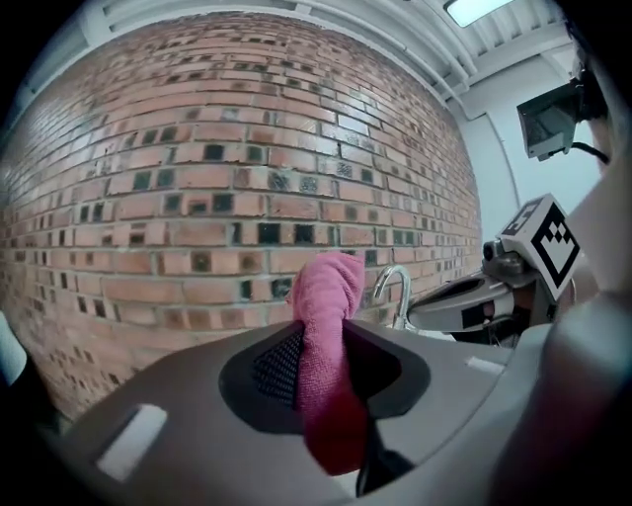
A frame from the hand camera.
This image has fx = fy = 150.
> i need the depth for the surface at (373, 195)
Answer in millimeters. No need to be exact.
413
> Estimate the camera's range to the surface at (308, 210). Answer in millimeters. No need to be exact.
340
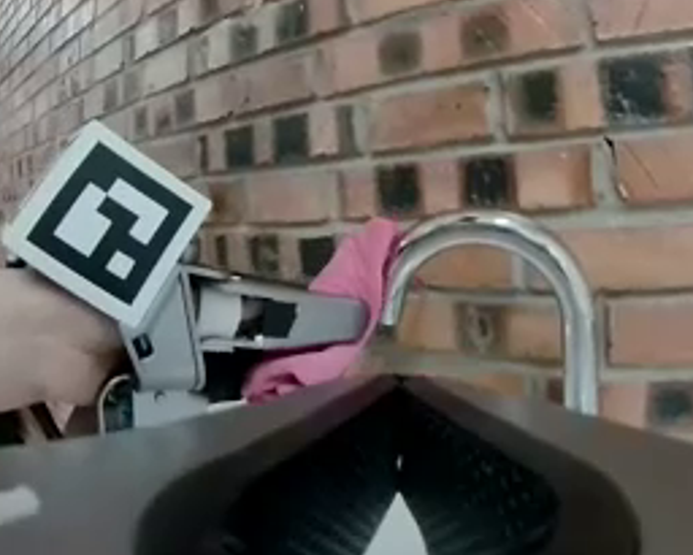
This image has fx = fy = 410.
> i need the depth for the surface at (466, 128)
Answer in millimeters. No need to be exact.
299
> Estimate the camera's range to the surface at (131, 79). Answer in millimeters. No need to be exact.
542
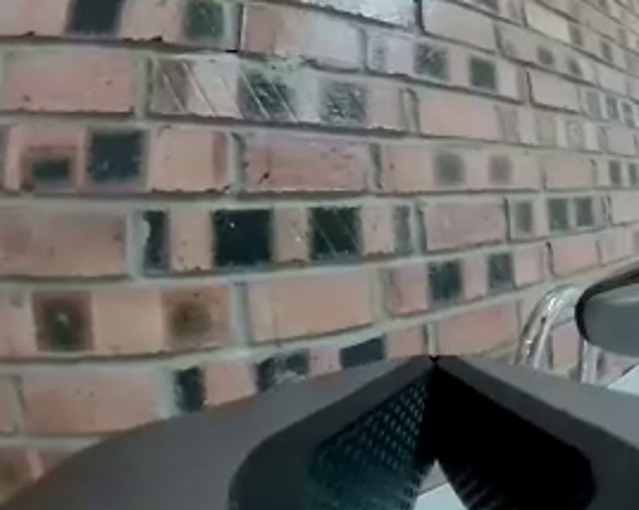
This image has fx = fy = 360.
> i need the depth for the surface at (337, 84)
Answer in millimeters. No need to be exact.
313
> Estimate the camera's range to the surface at (420, 82). Answer in millimeters. No need to be exact.
338
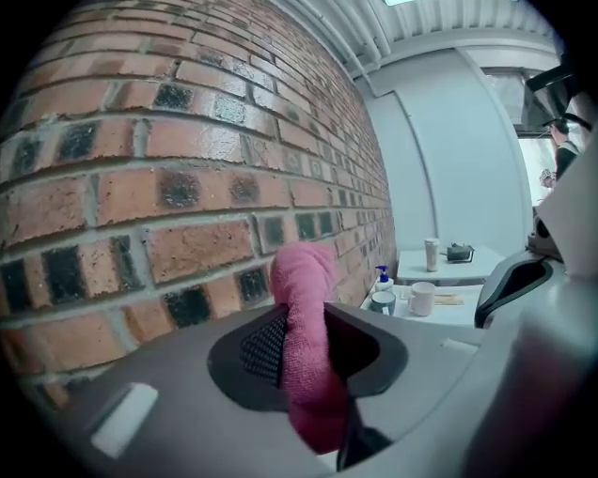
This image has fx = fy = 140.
> i need the depth for the surface at (291, 198)
Answer in millimeters. No need to be exact.
229
> Estimate the camera's range to the surface at (387, 322). Answer in millimeters. No need to be exact.
68
